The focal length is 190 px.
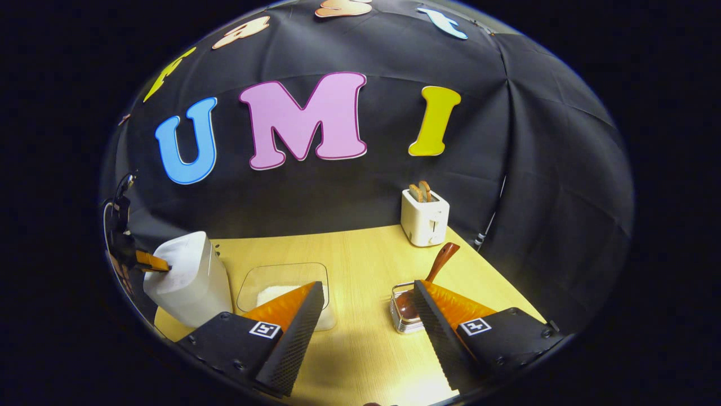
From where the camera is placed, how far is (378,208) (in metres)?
0.681

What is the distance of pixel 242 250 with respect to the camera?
586mm

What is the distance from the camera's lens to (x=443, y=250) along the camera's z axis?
288 mm

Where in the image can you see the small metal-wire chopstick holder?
(403, 313)

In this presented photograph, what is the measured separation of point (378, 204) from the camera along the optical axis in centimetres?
67.1

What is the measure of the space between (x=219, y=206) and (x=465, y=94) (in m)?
1.018

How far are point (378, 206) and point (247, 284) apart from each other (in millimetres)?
523

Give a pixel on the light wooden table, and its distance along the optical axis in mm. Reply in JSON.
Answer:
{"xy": [360, 248], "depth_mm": 612}

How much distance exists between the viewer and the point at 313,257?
0.568 m

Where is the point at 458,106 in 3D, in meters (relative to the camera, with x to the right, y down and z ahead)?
(0.347, -0.414, 0.479)

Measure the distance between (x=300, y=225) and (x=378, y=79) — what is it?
2.053 feet

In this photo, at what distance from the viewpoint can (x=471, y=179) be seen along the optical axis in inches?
24.76

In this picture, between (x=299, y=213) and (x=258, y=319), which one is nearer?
(x=258, y=319)

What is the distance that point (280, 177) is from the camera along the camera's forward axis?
1.693 ft

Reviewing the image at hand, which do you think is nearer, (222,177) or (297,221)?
(222,177)

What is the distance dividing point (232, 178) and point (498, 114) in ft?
3.379

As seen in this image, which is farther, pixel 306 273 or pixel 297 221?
pixel 297 221

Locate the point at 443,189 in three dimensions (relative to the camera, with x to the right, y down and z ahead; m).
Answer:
(0.327, -0.085, 0.667)

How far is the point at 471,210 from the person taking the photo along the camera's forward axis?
2.272 ft
